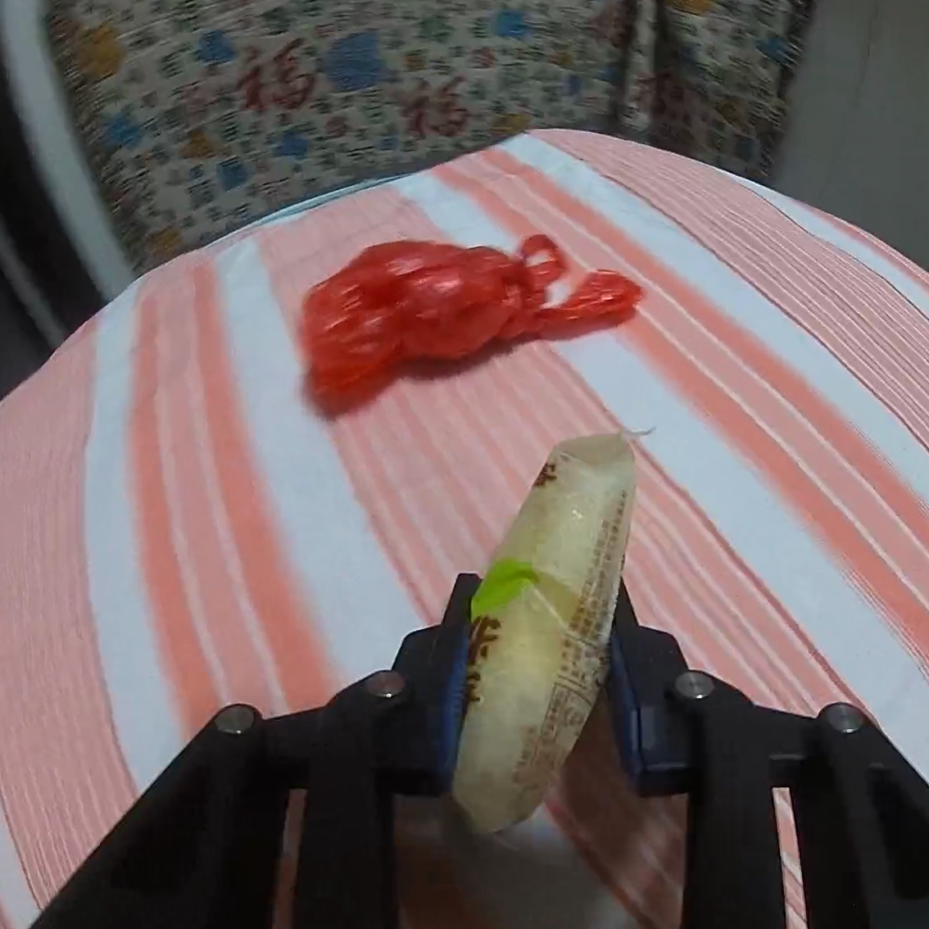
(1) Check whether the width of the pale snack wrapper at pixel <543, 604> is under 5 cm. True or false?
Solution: true
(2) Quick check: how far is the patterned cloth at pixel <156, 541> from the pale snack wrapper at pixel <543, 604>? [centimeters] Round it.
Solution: About 13 cm.
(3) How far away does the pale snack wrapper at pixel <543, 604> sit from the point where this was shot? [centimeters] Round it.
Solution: Somewhere near 9 cm.
